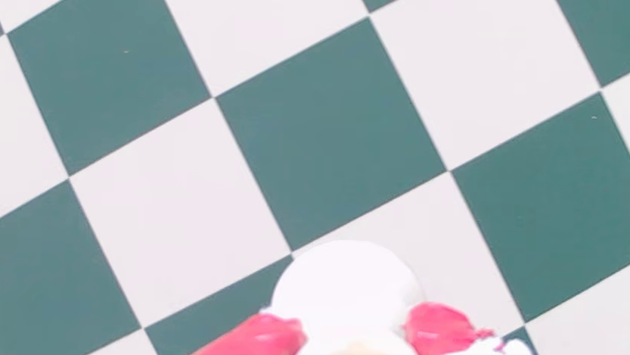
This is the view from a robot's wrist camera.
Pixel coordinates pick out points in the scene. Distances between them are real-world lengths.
Distance from point (65, 217) to point (527, 146)?
Answer:
105 millimetres
Looking at this photo, what's the depth of point (277, 267)?
Answer:
205 millimetres
Let me know the depth of point (518, 329).
Answer:
200 millimetres
Looking at this photo, what's the depth of point (527, 146)?
Answer:
199 millimetres
Find the depth of point (234, 291).
Answer:
206 millimetres
Q: distance between point (277, 267) and point (234, 291)?
Answer:
11 millimetres
